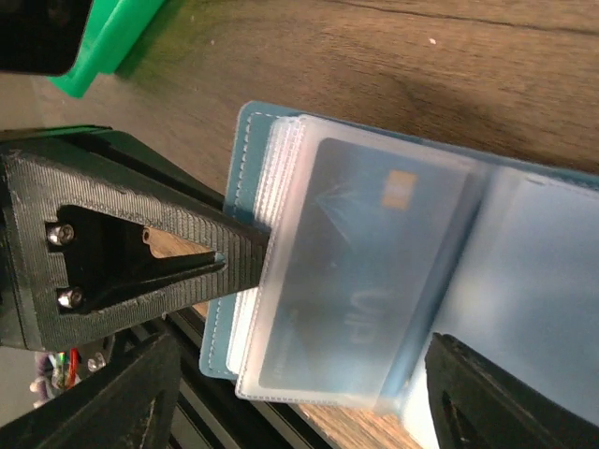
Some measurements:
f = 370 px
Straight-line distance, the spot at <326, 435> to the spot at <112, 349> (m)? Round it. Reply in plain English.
Straight-line distance, the spot at <326, 435> to the spot at <112, 349>: 0.18 metres.
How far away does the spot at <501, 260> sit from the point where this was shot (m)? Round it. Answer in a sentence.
The photo places the spot at <501, 260> at a depth of 0.11 metres.
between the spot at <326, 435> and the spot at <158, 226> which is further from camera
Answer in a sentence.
Between the spot at <326, 435> and the spot at <158, 226>, the object deeper in the scene is the spot at <326, 435>.
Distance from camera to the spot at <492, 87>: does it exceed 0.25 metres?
No.
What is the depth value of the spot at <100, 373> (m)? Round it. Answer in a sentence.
In this image, the depth of the spot at <100, 373> is roughly 0.07 metres.
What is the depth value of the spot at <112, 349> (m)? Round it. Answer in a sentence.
Along the camera's viewing axis, the spot at <112, 349> is 0.27 metres out.
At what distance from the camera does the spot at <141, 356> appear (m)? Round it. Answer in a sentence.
The camera sees the spot at <141, 356> at a depth of 0.08 metres.
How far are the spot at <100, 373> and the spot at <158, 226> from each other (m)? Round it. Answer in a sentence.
A straight line from the spot at <100, 373> to the spot at <158, 226> would be 0.05 metres long.
